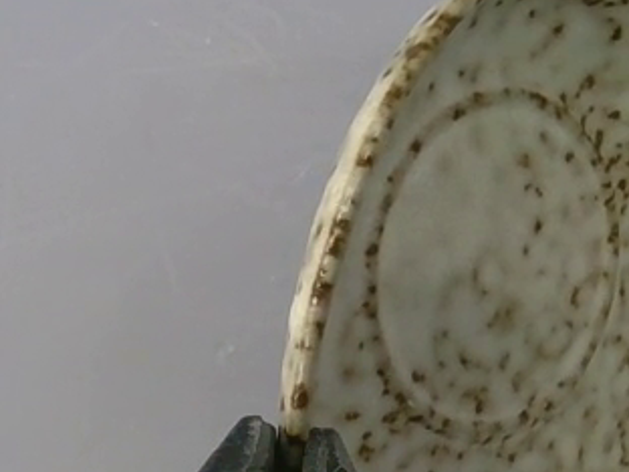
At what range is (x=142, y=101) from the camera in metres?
0.35

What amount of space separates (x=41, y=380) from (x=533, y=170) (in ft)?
0.73

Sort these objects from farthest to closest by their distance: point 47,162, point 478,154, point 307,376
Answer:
point 47,162, point 478,154, point 307,376

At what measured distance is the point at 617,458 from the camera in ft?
0.62

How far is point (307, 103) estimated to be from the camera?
15.38 inches

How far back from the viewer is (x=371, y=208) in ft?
0.48

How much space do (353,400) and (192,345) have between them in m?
0.22

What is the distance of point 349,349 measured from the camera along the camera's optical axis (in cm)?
14.8

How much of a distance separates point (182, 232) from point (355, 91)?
108 mm

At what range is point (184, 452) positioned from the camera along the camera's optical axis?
35.4 cm

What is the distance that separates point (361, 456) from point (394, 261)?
35 millimetres

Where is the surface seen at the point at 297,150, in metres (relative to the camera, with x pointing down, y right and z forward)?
(-0.036, -0.007, 0.388)

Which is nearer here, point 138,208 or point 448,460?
point 448,460

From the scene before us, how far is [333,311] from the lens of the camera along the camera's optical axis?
14.5 centimetres

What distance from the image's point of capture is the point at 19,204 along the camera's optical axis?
321 mm

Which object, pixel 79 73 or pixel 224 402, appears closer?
pixel 79 73

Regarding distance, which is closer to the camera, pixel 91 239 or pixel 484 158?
pixel 484 158

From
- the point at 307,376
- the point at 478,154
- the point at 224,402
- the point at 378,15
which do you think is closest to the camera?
the point at 307,376

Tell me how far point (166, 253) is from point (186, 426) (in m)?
0.07

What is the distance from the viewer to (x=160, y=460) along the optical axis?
34.9cm

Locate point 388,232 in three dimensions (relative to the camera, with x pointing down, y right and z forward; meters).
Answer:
(0.000, 0.013, 0.149)

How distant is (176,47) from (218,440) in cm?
16.1

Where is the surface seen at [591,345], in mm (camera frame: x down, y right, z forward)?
(23, 58, 181)
